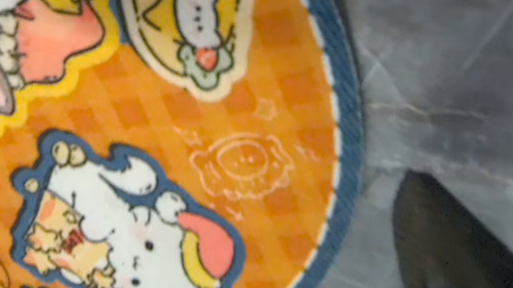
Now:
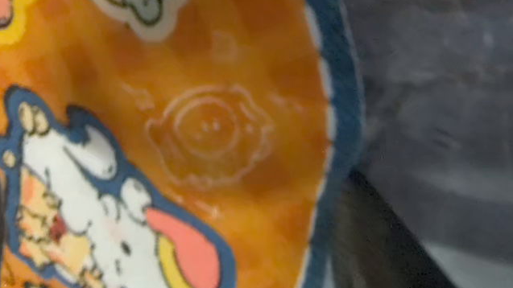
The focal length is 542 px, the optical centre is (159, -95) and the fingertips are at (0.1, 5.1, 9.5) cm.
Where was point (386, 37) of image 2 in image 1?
[371, 133]
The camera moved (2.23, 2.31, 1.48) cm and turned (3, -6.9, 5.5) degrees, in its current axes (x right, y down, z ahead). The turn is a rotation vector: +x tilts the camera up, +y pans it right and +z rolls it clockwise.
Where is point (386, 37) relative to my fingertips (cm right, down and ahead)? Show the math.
Match in image 1: (371, 133)
Lens distortion: small, but non-square pixels can throw off triangulation
Depth by eye ≈ 8.1 cm
Right of the camera ≈ 3.4 cm
Down from the camera ≈ 1.8 cm
Offset = (right, down, depth) - fingertips = (3.4, 1.8, 8.1) - (0.1, 5.1, 9.5) = (3.3, -3.3, -1.4) cm
If I closed now, would that point be between the fingertips? no
